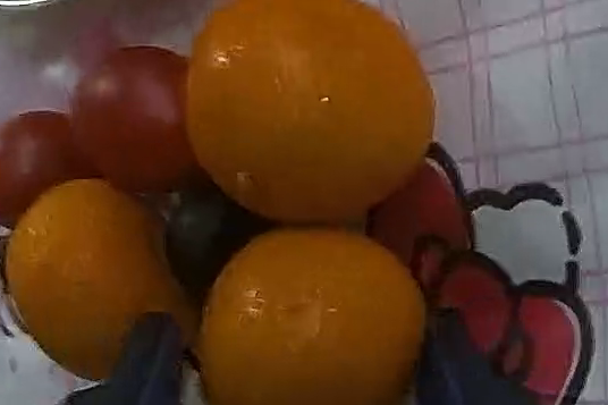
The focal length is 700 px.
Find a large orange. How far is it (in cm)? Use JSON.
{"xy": [312, 102], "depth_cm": 10.8}
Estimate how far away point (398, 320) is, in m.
0.109
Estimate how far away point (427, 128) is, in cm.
11.6
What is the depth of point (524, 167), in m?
0.116
